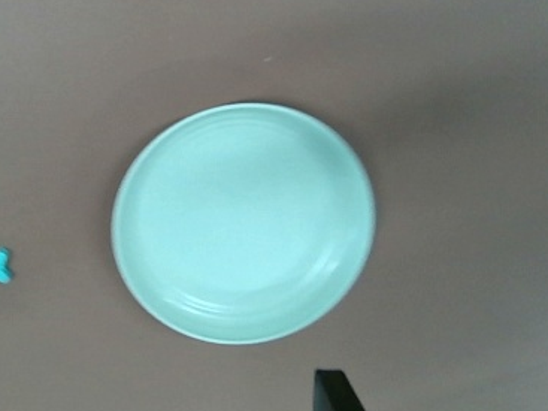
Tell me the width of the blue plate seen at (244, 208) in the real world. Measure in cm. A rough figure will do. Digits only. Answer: 20
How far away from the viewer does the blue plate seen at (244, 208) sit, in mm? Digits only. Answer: 458
